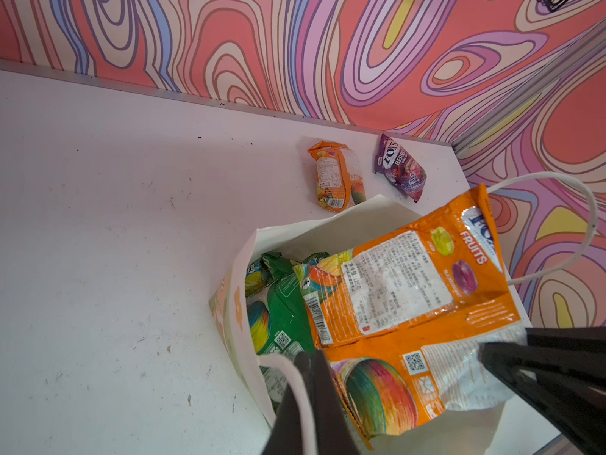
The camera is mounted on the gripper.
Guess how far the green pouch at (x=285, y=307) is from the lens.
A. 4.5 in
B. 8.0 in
B
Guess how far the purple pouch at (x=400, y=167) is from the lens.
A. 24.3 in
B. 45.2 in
A
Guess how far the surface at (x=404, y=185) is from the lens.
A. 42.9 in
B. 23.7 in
B
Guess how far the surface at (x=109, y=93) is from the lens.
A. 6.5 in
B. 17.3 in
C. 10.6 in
B
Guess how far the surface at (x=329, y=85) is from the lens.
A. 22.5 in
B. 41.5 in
A
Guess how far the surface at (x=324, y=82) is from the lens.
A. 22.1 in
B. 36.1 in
A
